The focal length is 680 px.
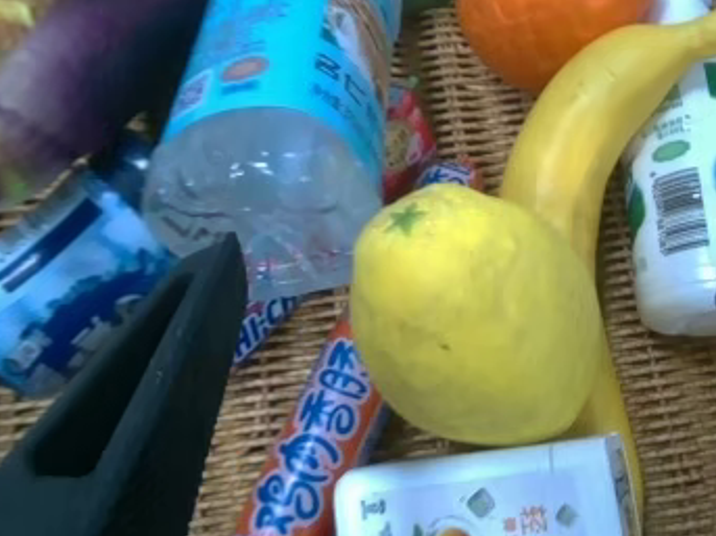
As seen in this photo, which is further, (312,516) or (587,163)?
(587,163)

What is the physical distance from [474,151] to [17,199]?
0.540 ft

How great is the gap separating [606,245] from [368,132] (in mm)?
122

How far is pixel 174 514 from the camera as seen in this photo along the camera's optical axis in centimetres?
9.8

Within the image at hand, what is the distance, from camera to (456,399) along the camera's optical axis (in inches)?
6.43

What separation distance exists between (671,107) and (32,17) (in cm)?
22.4

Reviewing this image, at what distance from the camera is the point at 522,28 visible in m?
0.241

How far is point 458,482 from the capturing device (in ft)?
0.580

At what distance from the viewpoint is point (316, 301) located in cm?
25.3

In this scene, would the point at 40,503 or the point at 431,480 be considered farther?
the point at 431,480

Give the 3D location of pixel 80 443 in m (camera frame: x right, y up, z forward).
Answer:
(-0.035, -0.023, 0.090)

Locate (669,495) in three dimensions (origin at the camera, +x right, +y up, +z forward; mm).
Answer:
(113, -83, 231)

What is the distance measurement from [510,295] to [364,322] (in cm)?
3.7

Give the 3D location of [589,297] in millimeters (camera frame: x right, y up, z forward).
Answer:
(63, -8, 178)

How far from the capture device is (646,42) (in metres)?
0.225

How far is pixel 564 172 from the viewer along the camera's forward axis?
0.226 meters

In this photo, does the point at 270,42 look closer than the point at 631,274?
Yes

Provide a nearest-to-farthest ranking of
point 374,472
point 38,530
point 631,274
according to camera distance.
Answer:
point 38,530 → point 374,472 → point 631,274

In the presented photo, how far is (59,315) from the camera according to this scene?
212 mm

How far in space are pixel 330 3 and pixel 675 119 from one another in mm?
124

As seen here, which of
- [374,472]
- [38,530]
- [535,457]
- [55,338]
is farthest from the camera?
[55,338]

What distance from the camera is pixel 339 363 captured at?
218 mm

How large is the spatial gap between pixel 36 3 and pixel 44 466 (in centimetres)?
20.9
